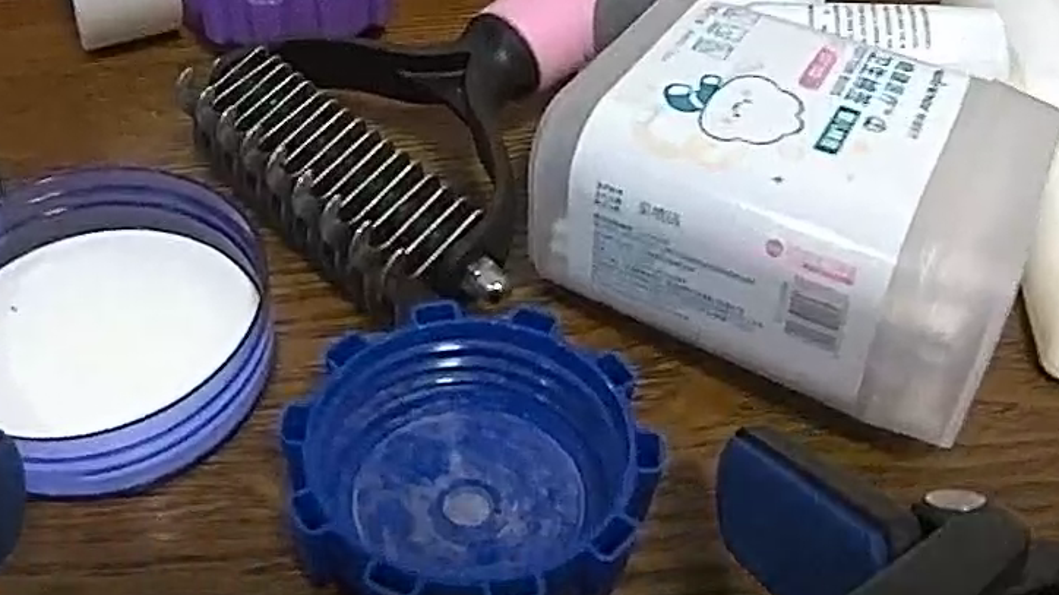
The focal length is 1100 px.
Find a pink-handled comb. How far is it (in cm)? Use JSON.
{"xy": [452, 101], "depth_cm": 21.6}
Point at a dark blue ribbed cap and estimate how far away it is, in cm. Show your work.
Location: (471, 477)
Opposite edges: (284, 470), (658, 482)
Size in the image = sqrt((658 - 284)^2 + (482 - 470)^2) = 374 px
Physical size ≈ 5.2 cm
Depth = focal length * physical size / size in the image = 1100 * 5.2 / 374 = 15.3 cm
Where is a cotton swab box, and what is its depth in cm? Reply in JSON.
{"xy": [796, 218], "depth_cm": 15.4}
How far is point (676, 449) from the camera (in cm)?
17.1
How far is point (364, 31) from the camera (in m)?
0.275
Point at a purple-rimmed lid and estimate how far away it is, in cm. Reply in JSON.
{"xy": [82, 328], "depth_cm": 19.1}
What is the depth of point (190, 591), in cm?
15.5
